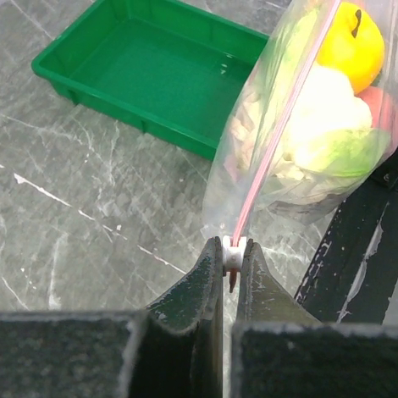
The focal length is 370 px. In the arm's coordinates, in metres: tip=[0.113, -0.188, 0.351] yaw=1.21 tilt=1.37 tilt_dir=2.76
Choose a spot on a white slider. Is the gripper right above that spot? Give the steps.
White slider: pixel (232, 252)
Going straight down, the gripper lands at: (216, 347)
Gap right in the image ≈ -0.003 m
Gap up in the image ≈ -0.009 m, after correcting for the viewing angle (in raw pixels, the point is above the landing spot)
Image right, in the arm's axes = (cos(yaw), sin(yaw)) = (cos(1.21), sin(1.21)) = (0.353, 0.936)
Image up, in the arm's axes = (-sin(yaw), cos(yaw)) = (-0.936, 0.353)
Move = gap right × image right + gap up × image up = -0.003 × (0.353, 0.936) + (-0.009) × (-0.936, 0.353) = (0.007, -0.006) m
Goal = tip + move = (0.113, -0.188) + (0.007, -0.006) = (0.120, -0.194) m
Distance to move = √(0.007² + (-0.006)²) = 0.009 m
Lined up (within 0.02 m)? 0.009 < 0.02, so yes
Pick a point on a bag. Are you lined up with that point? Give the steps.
Bag: pixel (293, 178)
Going straight down, the gripper lands at: (216, 347)
Gap right in the image ≈ 0.039 m
Gap up in the image ≈ 0.077 m
Image right, in the arm's axes = (cos(yaw), sin(yaw)) = (cos(1.21), sin(1.21)) = (0.353, 0.936)
Image up, in the arm's axes = (-sin(yaw), cos(yaw)) = (-0.936, 0.353)
Move = gap right × image right + gap up × image up = 0.039 × (0.353, 0.936) + 0.077 × (-0.936, 0.353) = (-0.058, 0.064) m
Goal = tip + move = (0.113, -0.188) + (-0.058, 0.064) = (0.055, -0.124) m
Distance to move = √((-0.058)² + 0.064²) = 0.086 m
Lined up (within 0.02 m)? 0.086 ≥ 0.02, so no
